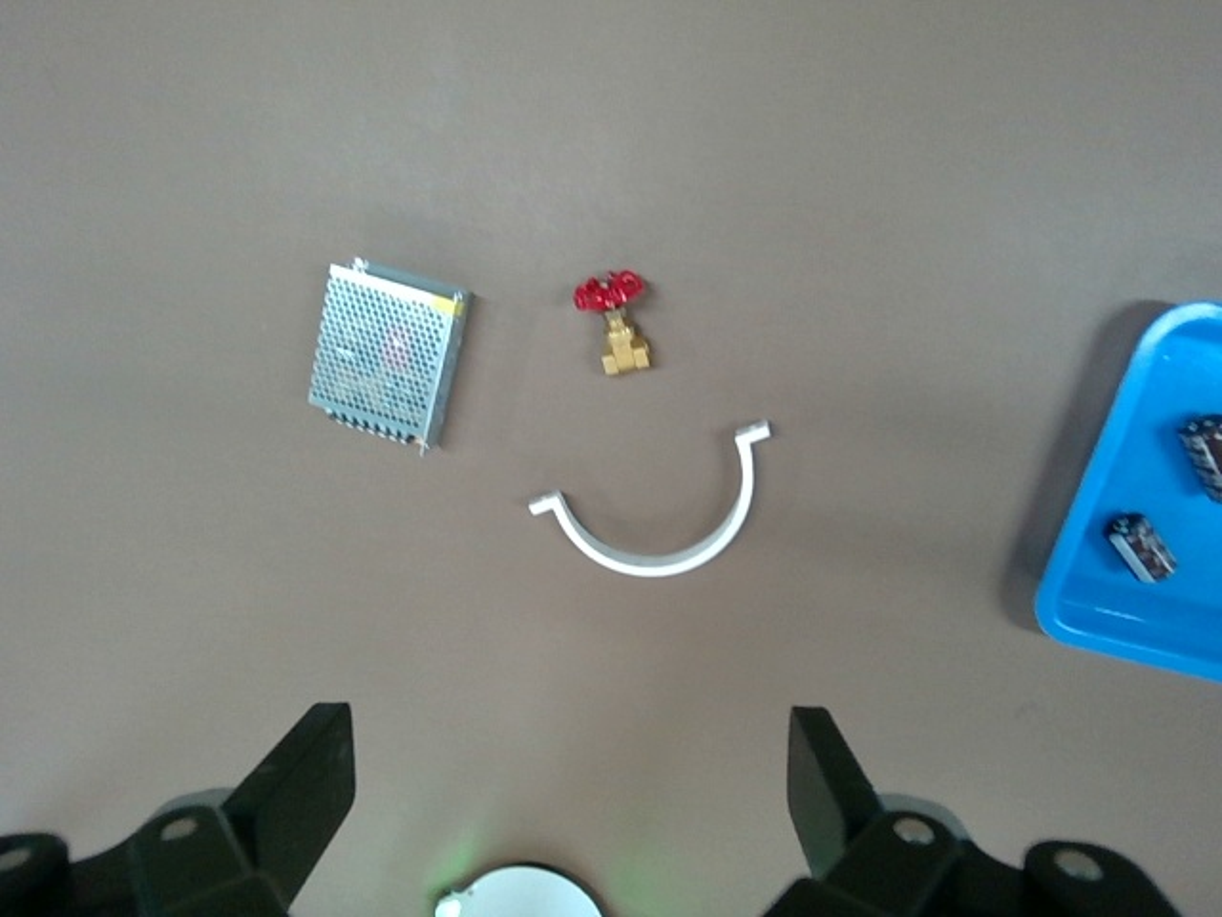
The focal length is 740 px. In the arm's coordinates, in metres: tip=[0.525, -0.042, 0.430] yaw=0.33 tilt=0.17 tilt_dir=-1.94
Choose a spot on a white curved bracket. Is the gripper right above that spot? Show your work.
White curved bracket: at (634, 564)
Where the gripper would land: (663, 427)
Gap right in the picture ≈ -0.022 m
Gap up in the picture ≈ -0.112 m
Picture right, in the arm's axes = (cos(yaw), sin(yaw)) = (cos(0.33), sin(0.33)) = (0.946, 0.324)
Picture up, in the arm's axes = (-sin(yaw), cos(yaw)) = (-0.324, 0.946)
Move = gap right × picture right + gap up × picture up = -0.022 × (0.946, 0.324) + (-0.112) × (-0.324, 0.946) = (0.015, -0.113) m
New position = tip + move = (0.525, -0.042) + (0.015, -0.113) = (0.540, -0.155) m
Distance to move = √(0.015² + (-0.113)²) = 0.114 m
Lined up (within 0.02 m)? 0.114 ≥ 0.02, so no
